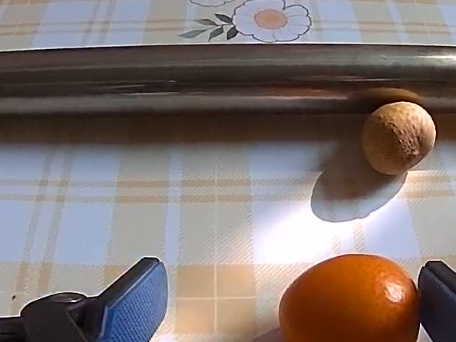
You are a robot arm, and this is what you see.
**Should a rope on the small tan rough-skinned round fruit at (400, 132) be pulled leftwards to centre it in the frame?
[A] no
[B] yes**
[B]

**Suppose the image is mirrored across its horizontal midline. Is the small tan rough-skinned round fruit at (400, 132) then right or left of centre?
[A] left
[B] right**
[B]

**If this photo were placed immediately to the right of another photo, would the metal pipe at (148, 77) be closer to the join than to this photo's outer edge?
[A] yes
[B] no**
[A]

